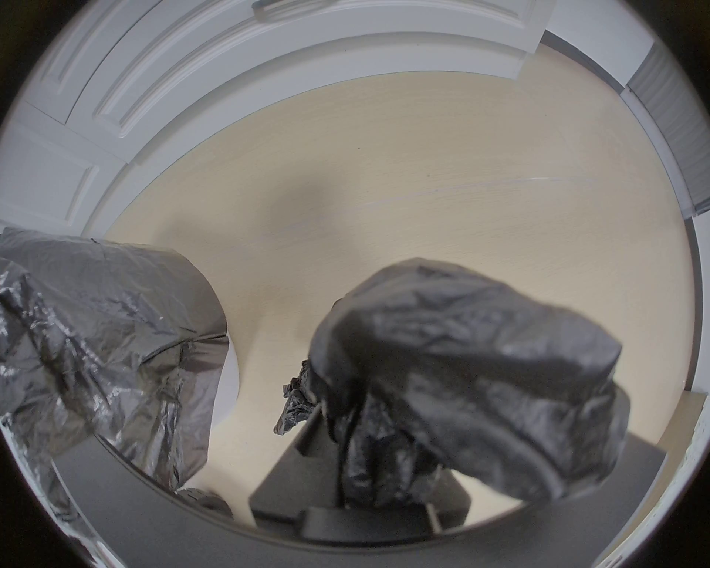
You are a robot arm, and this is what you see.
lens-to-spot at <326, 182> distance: 19.9cm.
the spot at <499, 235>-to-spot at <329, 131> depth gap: 3.6cm.
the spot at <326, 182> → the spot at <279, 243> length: 8.6cm.
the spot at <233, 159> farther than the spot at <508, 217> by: 5.2cm.
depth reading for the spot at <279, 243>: 20.0cm.
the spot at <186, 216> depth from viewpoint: 22.5cm.
